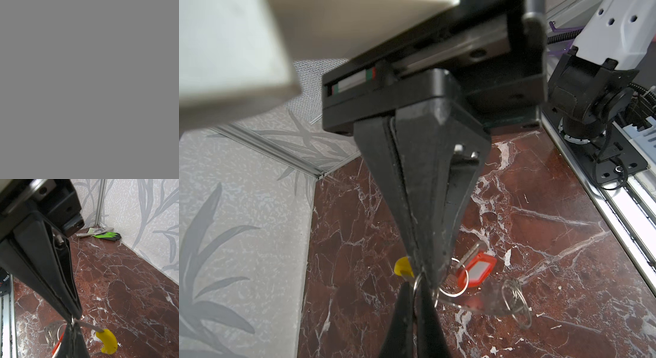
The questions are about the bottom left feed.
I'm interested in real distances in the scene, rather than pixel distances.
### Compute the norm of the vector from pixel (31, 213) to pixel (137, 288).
Approx. 52.7cm

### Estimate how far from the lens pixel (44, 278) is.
Approx. 7.0cm

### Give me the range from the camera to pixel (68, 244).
Approx. 11.0cm

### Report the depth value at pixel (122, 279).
Approx. 53.3cm

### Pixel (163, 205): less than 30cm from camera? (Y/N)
N

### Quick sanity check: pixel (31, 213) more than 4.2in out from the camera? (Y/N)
N

